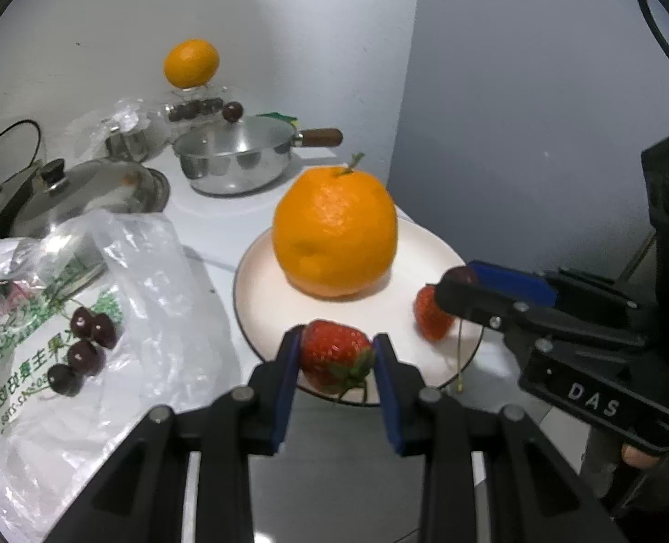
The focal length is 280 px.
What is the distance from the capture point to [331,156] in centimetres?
44.6

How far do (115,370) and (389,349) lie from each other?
20.0cm

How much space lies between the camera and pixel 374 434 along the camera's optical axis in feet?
0.505

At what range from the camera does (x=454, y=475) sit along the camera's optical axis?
4.6 centimetres

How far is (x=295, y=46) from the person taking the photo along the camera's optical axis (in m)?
0.469

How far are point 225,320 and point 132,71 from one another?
562 millimetres

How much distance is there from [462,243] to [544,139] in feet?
0.776

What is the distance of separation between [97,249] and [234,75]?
1.574 feet

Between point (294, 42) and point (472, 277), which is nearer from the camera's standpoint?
point (472, 277)

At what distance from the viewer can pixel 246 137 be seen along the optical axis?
0.343 m

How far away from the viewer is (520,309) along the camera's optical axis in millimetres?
95

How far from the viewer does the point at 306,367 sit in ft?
0.369

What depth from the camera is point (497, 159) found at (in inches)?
13.33

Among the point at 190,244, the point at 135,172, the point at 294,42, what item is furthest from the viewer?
the point at 294,42

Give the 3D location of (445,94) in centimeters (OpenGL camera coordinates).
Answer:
(18.2, 29.1, -36.9)

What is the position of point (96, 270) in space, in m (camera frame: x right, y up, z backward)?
(-0.240, 0.002, -0.209)

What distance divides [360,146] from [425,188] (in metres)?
0.324

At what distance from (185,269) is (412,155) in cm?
46.5

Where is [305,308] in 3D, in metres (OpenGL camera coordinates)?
(-0.022, -0.028, -0.209)

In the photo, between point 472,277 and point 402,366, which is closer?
point 402,366

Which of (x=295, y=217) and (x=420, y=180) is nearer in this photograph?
(x=295, y=217)

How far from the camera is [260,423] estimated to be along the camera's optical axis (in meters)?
0.069

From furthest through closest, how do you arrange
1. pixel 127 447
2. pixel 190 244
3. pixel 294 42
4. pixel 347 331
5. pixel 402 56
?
pixel 402 56
pixel 294 42
pixel 190 244
pixel 347 331
pixel 127 447
